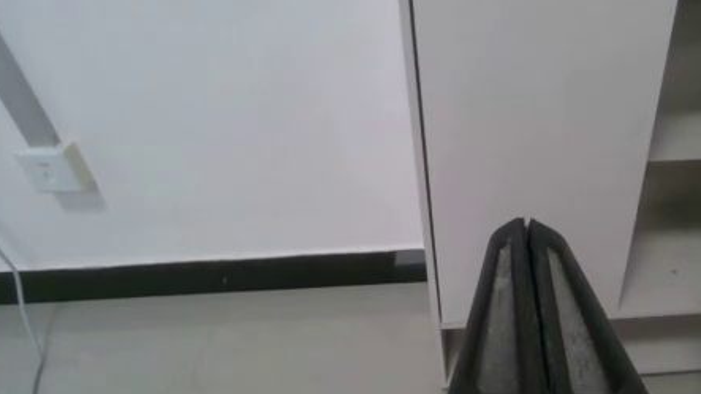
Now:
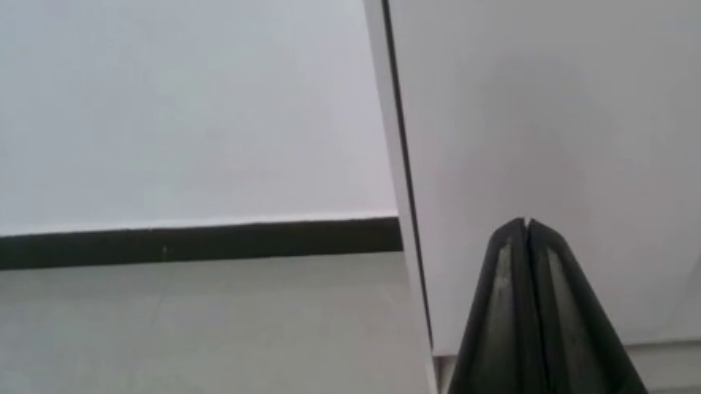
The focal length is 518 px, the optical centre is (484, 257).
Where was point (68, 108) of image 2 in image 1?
[177, 163]
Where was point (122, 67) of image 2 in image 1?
[222, 132]
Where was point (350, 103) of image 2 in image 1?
[382, 156]
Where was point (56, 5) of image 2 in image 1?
[187, 90]
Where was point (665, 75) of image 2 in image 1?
[584, 98]
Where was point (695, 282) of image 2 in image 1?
[644, 276]
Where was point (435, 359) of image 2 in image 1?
[446, 334]
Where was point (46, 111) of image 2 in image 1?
[161, 165]
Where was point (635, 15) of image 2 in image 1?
[560, 62]
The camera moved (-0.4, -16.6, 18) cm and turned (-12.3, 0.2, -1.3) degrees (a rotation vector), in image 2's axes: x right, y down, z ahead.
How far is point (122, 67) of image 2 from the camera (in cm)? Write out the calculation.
In image 1: (222, 132)
Lens distortion: small
Without the rotation = (222, 132) rotated by (12.3, -0.2, 1.3) degrees = (203, -1)
Shift in x = 203 - 122 = 81 px
Pixels from centre = 203 - 484 = -281 px
Depth = (focal length × move right - pixels from centre × move ahead) / shift = (518 × (-0.4) - (-281) × 18) / 81 = (-207.2 - (-5058)) / 81 = 4850.8 / 81 = 59.9 cm
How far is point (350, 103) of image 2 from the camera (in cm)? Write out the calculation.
In image 1: (382, 156)
Lens distortion: small
Without the rotation = (382, 156) rotated by (12.3, -0.2, 1.3) degrees = (377, 31)
Shift in y = 31 - 103 = -72 px
Pixels from centre = 31 - 257 = -226 px
Depth = (focal length × move down - pixels from centre × move ahead) / shift = (518 × (-16.6) - (-226) × 18) / (-72) = (-8598.8 - (-4068)) / (-72) = -4530.8 / (-72) = 62.9 cm
